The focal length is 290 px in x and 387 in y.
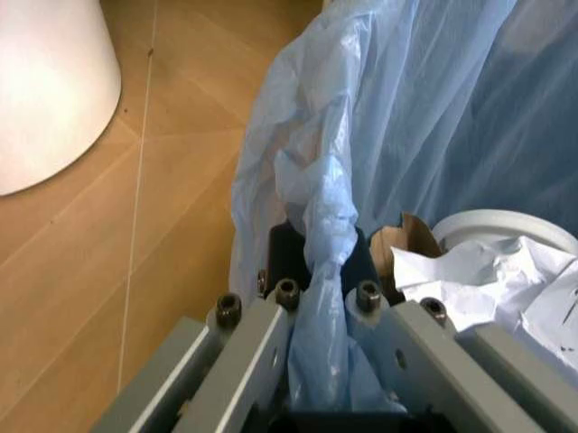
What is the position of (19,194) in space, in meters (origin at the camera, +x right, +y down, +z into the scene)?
(-0.424, -0.029, 0.459)

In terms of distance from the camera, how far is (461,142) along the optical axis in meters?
0.207

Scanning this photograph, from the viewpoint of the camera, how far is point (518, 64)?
0.556 feet

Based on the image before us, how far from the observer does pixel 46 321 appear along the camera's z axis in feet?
1.268

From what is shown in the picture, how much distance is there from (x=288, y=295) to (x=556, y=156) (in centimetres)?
19.9

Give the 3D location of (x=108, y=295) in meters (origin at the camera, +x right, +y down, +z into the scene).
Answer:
(-0.250, 0.081, 0.407)

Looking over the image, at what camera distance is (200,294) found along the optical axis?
16.46 inches

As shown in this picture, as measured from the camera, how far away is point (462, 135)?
0.670 ft

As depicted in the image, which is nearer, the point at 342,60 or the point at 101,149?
the point at 342,60

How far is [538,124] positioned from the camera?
0.182m

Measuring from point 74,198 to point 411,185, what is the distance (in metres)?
0.500

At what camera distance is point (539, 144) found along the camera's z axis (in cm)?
18.7

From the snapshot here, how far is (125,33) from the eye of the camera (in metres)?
0.648

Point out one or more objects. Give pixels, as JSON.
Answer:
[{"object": "bag liner", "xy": [325, 262]}]

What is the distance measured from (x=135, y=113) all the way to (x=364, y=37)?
0.545m

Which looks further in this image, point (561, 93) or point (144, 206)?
point (144, 206)

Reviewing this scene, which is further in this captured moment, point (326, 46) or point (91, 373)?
point (91, 373)

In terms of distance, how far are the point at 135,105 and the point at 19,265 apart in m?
0.274
